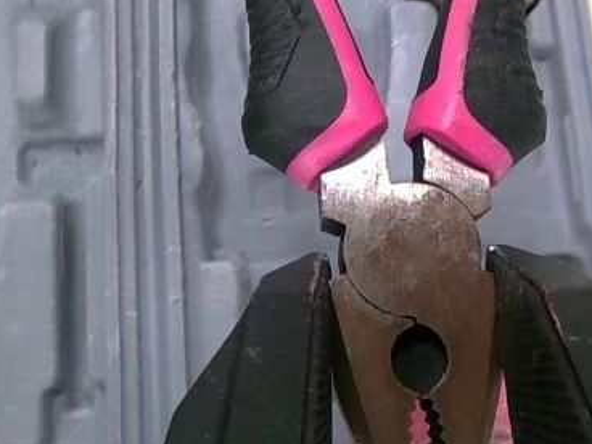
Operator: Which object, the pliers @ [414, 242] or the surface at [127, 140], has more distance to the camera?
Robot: surface at [127, 140]
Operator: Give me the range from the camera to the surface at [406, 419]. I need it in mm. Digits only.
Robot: 86
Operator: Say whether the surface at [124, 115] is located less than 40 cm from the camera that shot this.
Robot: yes
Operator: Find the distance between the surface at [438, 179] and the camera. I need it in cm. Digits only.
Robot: 9.2
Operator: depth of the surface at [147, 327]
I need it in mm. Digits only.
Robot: 165
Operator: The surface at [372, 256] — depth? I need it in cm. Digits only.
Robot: 8.9
